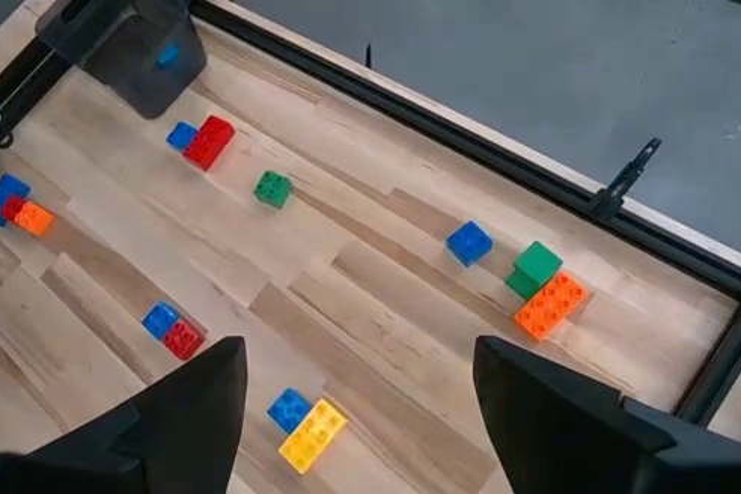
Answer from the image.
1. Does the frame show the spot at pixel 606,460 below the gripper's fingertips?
Yes
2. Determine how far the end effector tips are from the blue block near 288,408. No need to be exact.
About 38 cm
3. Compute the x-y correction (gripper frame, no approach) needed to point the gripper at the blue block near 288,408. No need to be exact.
Left 4 cm; down 23 cm
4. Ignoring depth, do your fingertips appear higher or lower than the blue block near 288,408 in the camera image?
Higher
